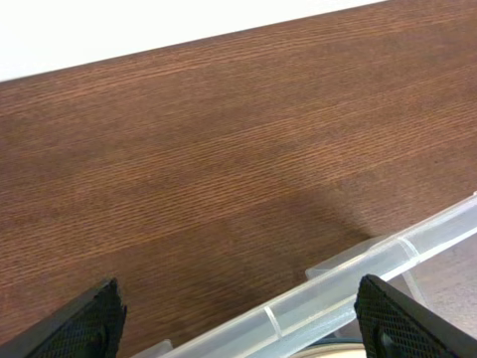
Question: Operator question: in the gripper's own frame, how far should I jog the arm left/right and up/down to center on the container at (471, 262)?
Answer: Right 0.177 m, then down 0.094 m.

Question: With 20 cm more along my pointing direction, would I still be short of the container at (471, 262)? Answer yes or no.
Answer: No.

